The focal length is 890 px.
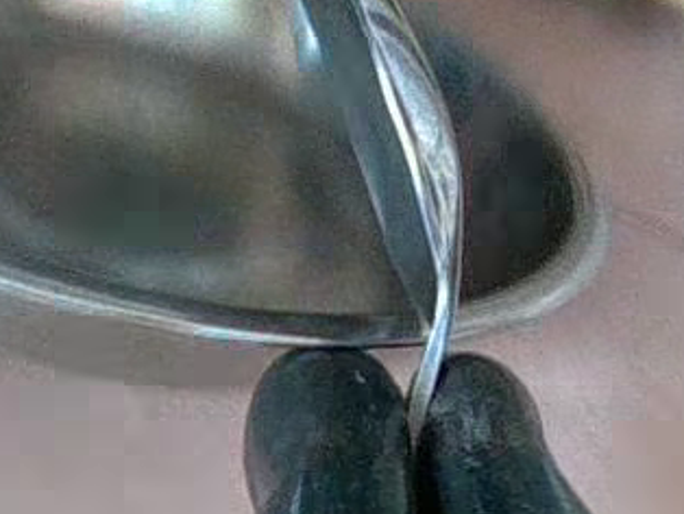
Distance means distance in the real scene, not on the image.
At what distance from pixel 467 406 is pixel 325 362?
16mm

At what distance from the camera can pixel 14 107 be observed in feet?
0.609

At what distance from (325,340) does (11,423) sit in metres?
0.053

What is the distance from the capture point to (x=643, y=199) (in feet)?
0.859

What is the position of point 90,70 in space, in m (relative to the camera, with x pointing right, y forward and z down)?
(-0.056, 0.200, -0.041)

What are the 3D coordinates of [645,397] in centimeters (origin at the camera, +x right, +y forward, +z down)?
(7.1, 20.3, 3.3)

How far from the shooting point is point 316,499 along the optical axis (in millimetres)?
66

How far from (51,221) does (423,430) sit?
0.370ft

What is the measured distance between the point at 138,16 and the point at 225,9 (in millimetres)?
20

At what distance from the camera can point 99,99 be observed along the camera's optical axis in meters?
0.196

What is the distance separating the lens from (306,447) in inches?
2.91

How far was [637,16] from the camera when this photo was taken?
350 millimetres

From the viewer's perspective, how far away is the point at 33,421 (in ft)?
0.464

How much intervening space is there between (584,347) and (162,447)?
10.7 cm

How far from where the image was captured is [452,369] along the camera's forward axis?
92 mm

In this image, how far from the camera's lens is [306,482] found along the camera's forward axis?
0.068 meters

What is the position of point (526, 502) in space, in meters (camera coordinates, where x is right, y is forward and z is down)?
(0.014, 0.067, 0.019)

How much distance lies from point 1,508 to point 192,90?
0.109m
